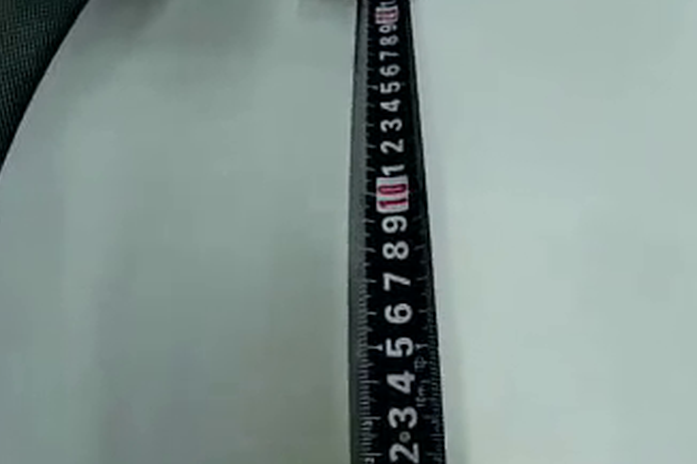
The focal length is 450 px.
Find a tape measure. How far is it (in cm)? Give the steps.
Pixel: (392, 311)
Opposite edges: (351, 264), (430, 259)
Apparent size = sqrt((430 - 351)^2 + (264 - 259)^2) = 79 px
Actual size ≈ 2.5 cm
Depth = focal length * actual size / apparent size = 450 * 2.5 / 79 = 14.2 cm
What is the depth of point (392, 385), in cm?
12.5
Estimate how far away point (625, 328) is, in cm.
14.4
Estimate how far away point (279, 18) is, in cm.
19.6
